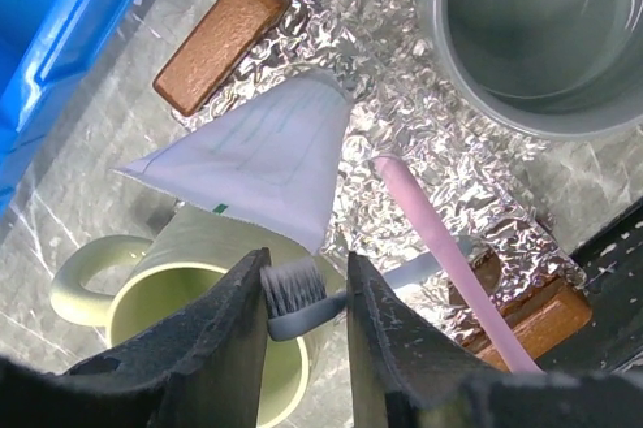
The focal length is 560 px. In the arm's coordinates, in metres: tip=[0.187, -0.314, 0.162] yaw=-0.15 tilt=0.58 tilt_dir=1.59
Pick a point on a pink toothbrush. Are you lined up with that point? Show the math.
Pink toothbrush: pixel (404, 186)
Spot straight below the gripper: (308, 263)
Gap right in the picture: about 0.027 m
Gap up in the picture: about -0.003 m
Picture right, in the arm's axes = (cos(yaw), sin(yaw)) = (cos(-0.15), sin(-0.15)) = (0.989, -0.149)
Picture up, in the arm's axes = (-sin(yaw), cos(yaw)) = (0.149, 0.989)
Move = gap right * picture right + gap up * picture up = 0.027 * (0.989, -0.149) + (-0.003) * (0.149, 0.989) = (0.026, -0.007) m
Target = tip + move = (0.187, -0.314) + (0.026, -0.007) = (0.213, -0.321) m
Length of the move = sqrt(0.026^2 + (-0.007)^2) = 0.027 m
Lined up (within 0.02 m)? 0.027 >= 0.02, so no
